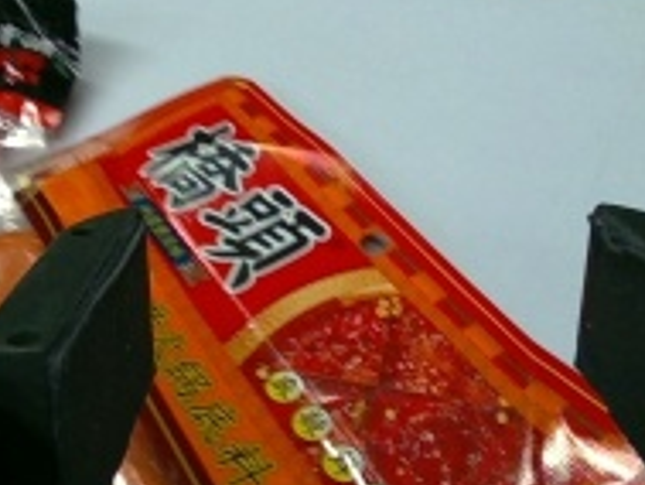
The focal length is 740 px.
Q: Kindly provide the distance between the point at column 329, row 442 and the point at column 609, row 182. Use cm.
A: 12.1 centimetres
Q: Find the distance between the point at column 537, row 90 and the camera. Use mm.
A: 256 millimetres
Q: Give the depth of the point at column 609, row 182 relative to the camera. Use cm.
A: 22.3 centimetres
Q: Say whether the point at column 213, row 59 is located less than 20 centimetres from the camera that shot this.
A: No
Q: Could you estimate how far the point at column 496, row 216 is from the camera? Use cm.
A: 21.7 centimetres
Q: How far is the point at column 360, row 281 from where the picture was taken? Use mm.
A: 191 millimetres
